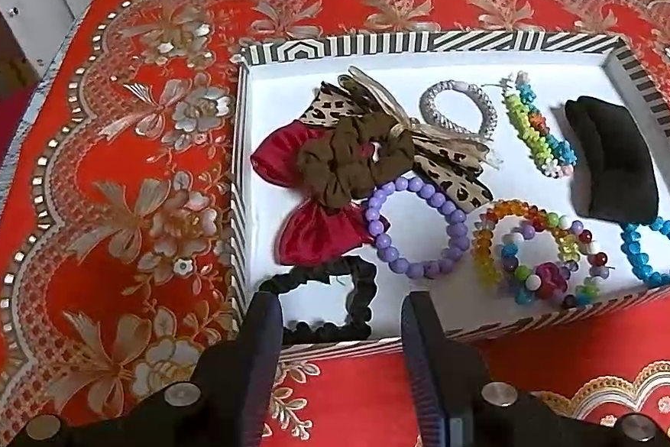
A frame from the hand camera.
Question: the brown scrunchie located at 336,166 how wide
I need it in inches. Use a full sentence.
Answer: The real-world width of the brown scrunchie located at 336,166 is close to 1.8 in.

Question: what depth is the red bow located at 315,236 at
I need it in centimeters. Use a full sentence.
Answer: Measured from the camera, the red bow located at 315,236 is 27.5 cm away.

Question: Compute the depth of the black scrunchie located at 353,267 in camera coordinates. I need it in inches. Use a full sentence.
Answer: Measured from the camera, the black scrunchie located at 353,267 is 10.6 in away.

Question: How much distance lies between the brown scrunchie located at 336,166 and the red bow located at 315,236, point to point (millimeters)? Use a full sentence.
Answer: The 3D distance between the brown scrunchie located at 336,166 and the red bow located at 315,236 comes to 44 mm.

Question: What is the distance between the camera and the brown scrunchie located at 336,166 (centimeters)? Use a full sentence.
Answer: The z-distance from the camera to the brown scrunchie located at 336,166 is 28.5 cm.

